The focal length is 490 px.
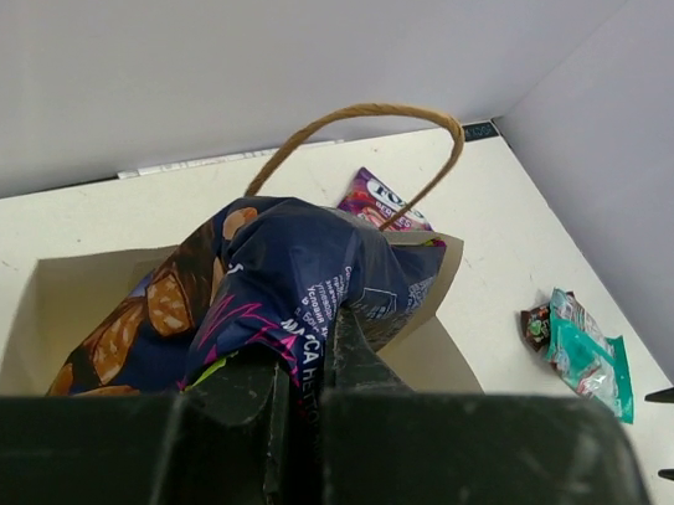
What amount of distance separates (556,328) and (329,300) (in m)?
0.65

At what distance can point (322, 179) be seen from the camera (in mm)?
647

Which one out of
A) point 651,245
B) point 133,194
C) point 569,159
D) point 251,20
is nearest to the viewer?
point 251,20

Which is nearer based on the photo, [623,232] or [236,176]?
[236,176]

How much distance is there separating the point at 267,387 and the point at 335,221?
56 mm

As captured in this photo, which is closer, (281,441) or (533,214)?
(281,441)

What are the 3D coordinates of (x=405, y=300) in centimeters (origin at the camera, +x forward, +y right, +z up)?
(16.7, 2.3, -1.7)

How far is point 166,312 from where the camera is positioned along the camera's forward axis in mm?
143

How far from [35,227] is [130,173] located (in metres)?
0.12

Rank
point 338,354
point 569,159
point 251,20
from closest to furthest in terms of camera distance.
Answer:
point 338,354 → point 251,20 → point 569,159

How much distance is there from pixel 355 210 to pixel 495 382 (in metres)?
0.28

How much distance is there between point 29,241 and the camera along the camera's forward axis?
442mm

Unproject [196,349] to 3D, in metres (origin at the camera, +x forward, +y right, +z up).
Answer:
(0.100, -0.029, -0.020)

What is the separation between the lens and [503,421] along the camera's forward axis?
3.3 cm

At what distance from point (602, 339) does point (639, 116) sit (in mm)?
368

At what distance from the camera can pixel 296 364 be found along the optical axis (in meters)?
0.10

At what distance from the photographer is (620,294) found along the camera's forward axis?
2.863 feet

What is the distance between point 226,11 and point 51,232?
0.26m

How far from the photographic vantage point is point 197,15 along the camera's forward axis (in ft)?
1.28

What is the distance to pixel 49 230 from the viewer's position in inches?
17.93

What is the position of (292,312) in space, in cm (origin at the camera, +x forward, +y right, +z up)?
(10.3, -0.9, -1.3)

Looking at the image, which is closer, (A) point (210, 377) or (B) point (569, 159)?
(A) point (210, 377)

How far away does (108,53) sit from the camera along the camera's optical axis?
0.38 metres
